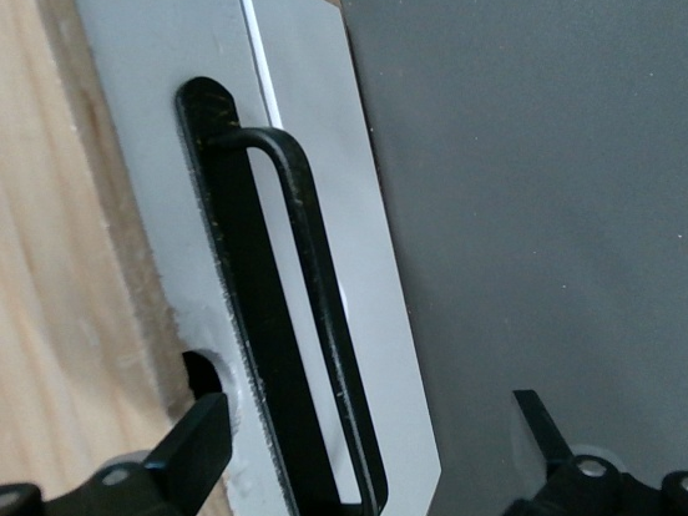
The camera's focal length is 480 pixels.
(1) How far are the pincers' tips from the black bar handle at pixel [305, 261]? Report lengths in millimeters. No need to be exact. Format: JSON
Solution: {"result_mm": 60}
